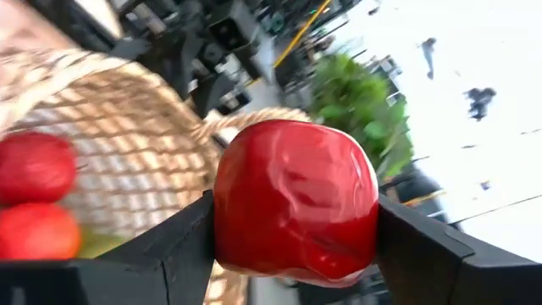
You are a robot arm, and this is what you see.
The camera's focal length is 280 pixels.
Input: Is the glossy red apple more than 11 cm in width? Answer in JSON.
Output: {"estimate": false}
